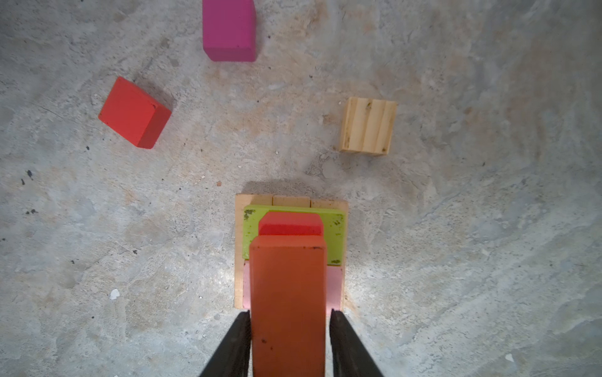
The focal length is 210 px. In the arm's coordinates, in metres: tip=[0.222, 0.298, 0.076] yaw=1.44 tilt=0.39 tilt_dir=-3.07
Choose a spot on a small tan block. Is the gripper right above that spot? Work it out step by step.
Small tan block: pixel (368, 117)
Spot straight below the gripper: (287, 324)
Gap right in the image ≈ 0.046 m
Gap up in the image ≈ 0.097 m
Image right, in the arm's axes = (cos(yaw), sin(yaw)) = (cos(1.44), sin(1.44)) = (0.130, 0.991)
Image up, in the arm's axes = (-sin(yaw), cos(yaw)) = (-0.991, 0.130)
Move = gap right · image right + gap up · image up = 0.046 · (0.130, 0.991) + 0.097 · (-0.991, 0.130) = (-0.090, 0.058) m
Goal = tip + move = (0.222, 0.298) + (-0.090, 0.058) = (0.132, 0.356) m
Distance to move = √((-0.090)² + 0.058²) = 0.107 m
Lined up (within 0.02 m)? 0.107 ≥ 0.02, so no
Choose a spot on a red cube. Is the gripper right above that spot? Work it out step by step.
Red cube: pixel (132, 113)
Spot straight below the gripper: (287, 324)
Gap right in the image ≈ -0.104 m
Gap up in the image ≈ 0.099 m
Image right, in the arm's axes = (cos(yaw), sin(yaw)) = (cos(1.44), sin(1.44)) = (0.130, 0.991)
Image up, in the arm's axes = (-sin(yaw), cos(yaw)) = (-0.991, 0.130)
Move = gap right · image right + gap up · image up = -0.104 · (0.130, 0.991) + 0.099 · (-0.991, 0.130) = (-0.112, -0.090) m
Goal = tip + move = (0.222, 0.298) + (-0.112, -0.090) = (0.110, 0.208) m
Distance to move = √((-0.112)² + (-0.090)²) = 0.144 m
Lined up (within 0.02 m)? 0.144 ≥ 0.02, so no
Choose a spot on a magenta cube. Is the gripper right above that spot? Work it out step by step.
Magenta cube: pixel (229, 16)
Spot straight below the gripper: (287, 324)
Gap right in the image ≈ -0.039 m
Gap up in the image ≈ 0.151 m
Image right, in the arm's axes = (cos(yaw), sin(yaw)) = (cos(1.44), sin(1.44)) = (0.130, 0.991)
Image up, in the arm's axes = (-sin(yaw), cos(yaw)) = (-0.991, 0.130)
Move = gap right · image right + gap up · image up = -0.039 · (0.130, 0.991) + 0.151 · (-0.991, 0.130) = (-0.155, -0.019) m
Goal = tip + move = (0.222, 0.298) + (-0.155, -0.019) = (0.067, 0.279) m
Distance to move = √((-0.155)² + (-0.019)²) = 0.156 m
Lined up (within 0.02 m)? 0.156 ≥ 0.02, so no
